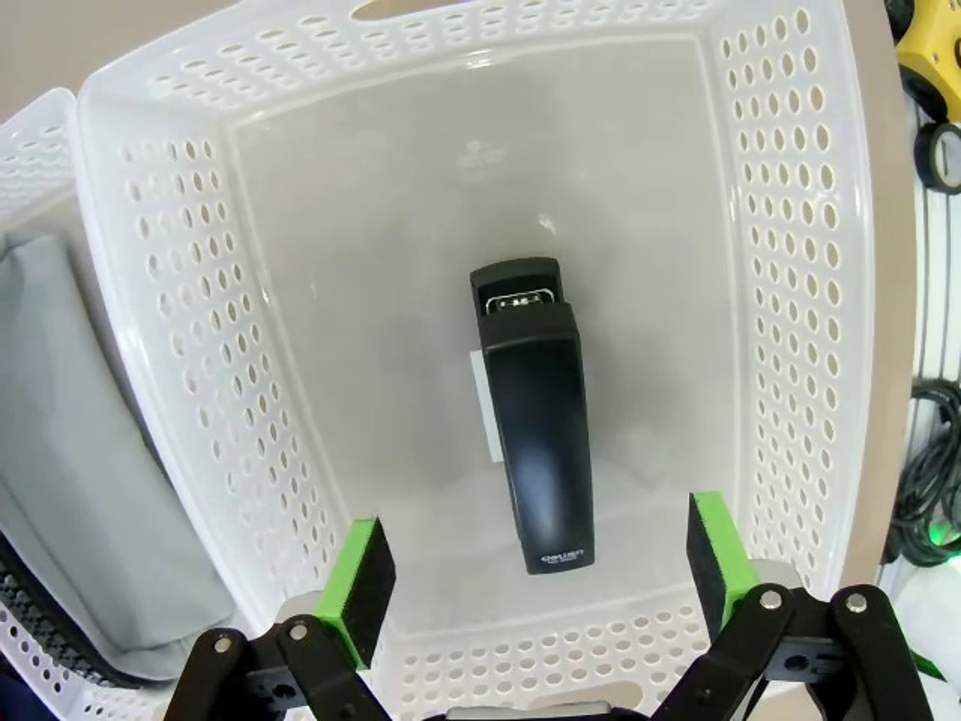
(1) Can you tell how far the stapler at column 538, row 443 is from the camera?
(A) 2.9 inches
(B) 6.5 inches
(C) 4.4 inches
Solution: B
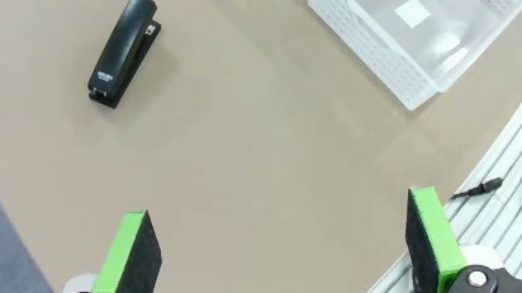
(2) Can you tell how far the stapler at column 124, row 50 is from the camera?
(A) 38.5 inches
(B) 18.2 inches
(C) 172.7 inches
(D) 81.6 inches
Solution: B
